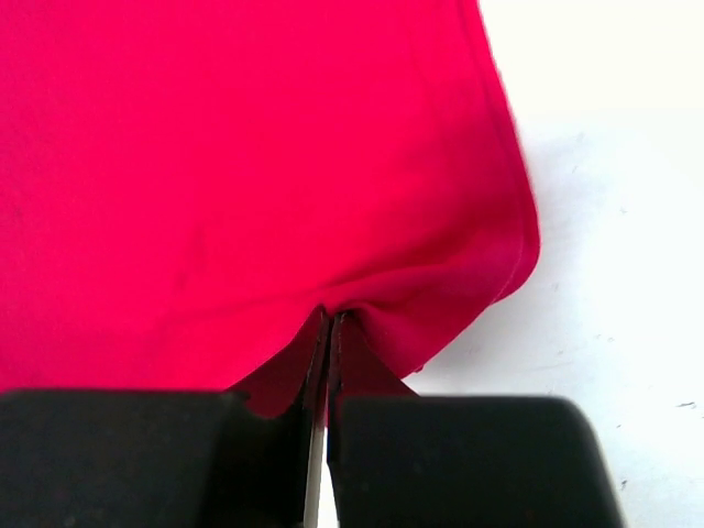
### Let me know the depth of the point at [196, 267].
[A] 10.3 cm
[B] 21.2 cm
B

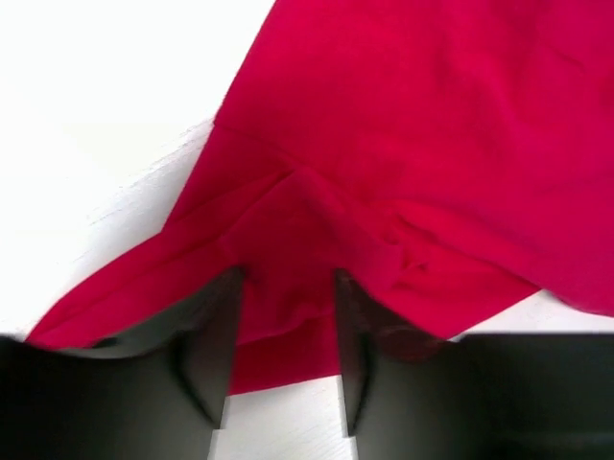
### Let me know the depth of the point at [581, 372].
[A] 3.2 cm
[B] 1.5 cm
A

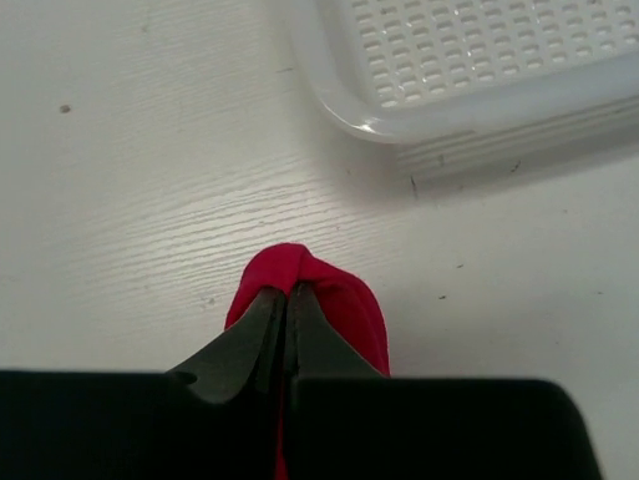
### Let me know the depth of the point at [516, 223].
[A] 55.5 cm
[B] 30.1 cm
B

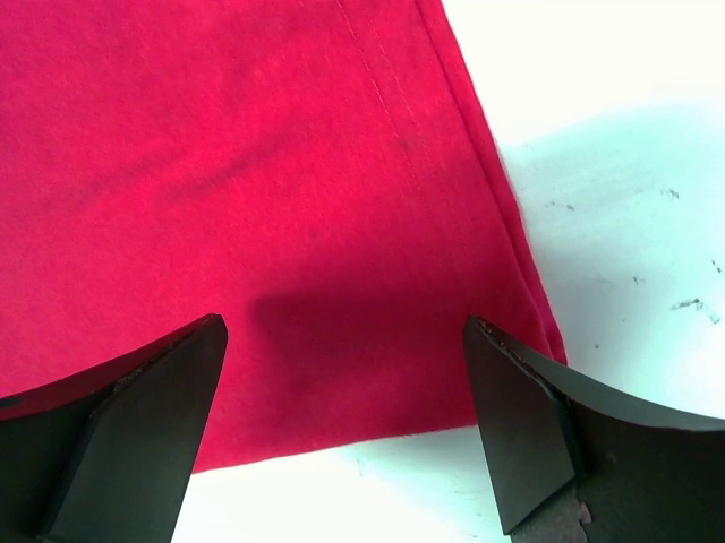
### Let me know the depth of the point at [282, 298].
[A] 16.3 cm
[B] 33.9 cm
A

